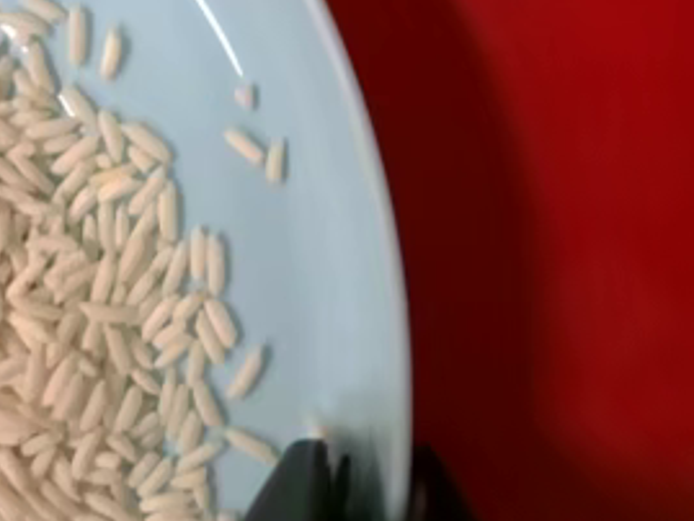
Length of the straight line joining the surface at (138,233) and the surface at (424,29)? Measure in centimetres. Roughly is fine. 4 cm
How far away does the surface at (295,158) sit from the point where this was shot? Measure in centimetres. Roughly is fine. 9 cm
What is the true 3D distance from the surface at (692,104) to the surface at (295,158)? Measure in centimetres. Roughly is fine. 4 cm
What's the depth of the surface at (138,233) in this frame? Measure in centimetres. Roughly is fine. 10 cm
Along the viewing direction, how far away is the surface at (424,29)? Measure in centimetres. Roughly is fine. 9 cm
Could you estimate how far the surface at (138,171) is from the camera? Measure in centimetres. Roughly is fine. 10 cm
